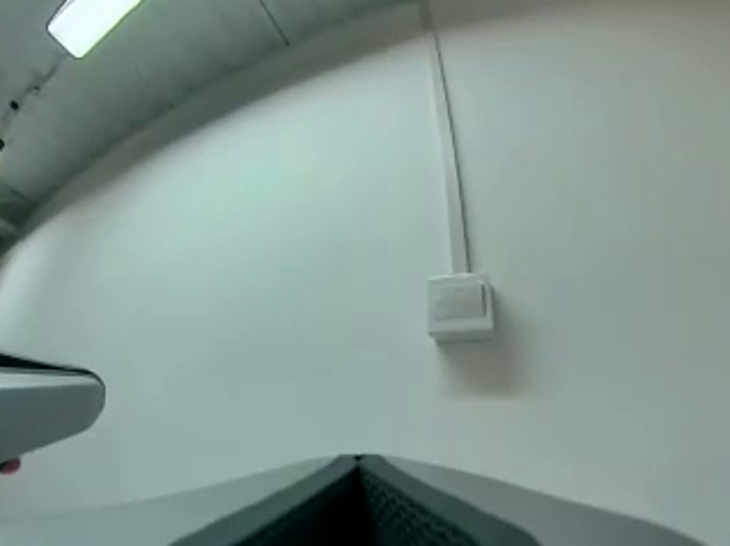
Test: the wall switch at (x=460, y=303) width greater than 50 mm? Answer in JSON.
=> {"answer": true}
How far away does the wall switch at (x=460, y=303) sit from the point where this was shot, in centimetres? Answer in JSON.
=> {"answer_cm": 42}
